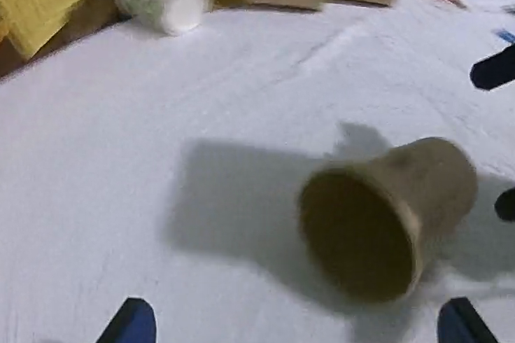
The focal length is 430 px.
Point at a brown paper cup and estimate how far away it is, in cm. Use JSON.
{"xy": [375, 220], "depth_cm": 23.3}
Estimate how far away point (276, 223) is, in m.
0.256
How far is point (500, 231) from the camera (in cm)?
26.3
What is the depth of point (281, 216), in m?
0.260
